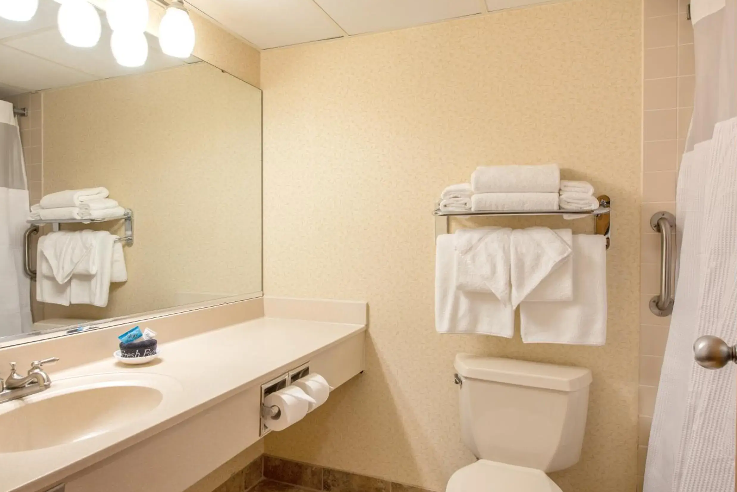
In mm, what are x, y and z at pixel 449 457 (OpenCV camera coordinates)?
(330, 877, 1841)

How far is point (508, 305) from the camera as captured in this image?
159cm

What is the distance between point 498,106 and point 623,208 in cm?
60

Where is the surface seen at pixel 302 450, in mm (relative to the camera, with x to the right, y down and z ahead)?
(-318, 973, 2085)

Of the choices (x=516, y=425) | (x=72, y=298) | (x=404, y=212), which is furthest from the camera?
(x=404, y=212)

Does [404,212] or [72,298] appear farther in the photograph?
[404,212]

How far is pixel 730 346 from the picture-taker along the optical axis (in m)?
0.72

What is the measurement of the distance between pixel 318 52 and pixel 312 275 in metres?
1.02

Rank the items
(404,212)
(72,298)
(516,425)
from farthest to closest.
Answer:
(404,212) > (516,425) > (72,298)

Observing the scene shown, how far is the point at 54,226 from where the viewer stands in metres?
1.25

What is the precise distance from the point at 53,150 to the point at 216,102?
31.3 inches

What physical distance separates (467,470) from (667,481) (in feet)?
1.93

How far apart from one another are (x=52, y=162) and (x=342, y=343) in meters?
1.15

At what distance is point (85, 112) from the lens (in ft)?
4.41

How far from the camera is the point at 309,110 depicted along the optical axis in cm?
204

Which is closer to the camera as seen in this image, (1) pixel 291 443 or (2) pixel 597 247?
(2) pixel 597 247

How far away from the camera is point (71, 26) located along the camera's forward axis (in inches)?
49.7

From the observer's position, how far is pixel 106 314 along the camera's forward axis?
141 cm

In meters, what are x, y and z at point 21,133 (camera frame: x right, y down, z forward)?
(-0.94, -0.31, 1.17)

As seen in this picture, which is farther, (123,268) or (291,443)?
(291,443)

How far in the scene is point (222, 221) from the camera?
194 cm

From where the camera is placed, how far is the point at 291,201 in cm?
208

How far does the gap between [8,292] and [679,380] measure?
192 centimetres
